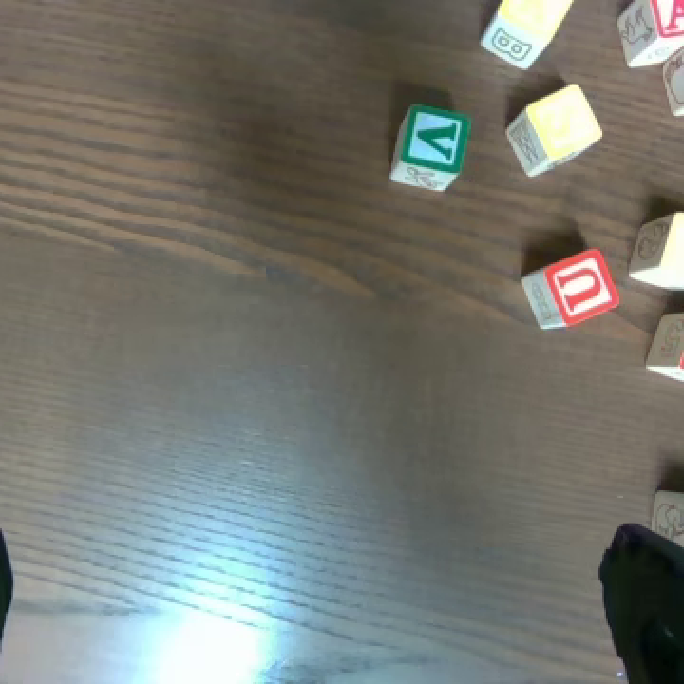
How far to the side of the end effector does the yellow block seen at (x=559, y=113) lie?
right by 12.6 centimeters

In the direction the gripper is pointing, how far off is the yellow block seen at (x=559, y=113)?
approx. 24.8 centimeters

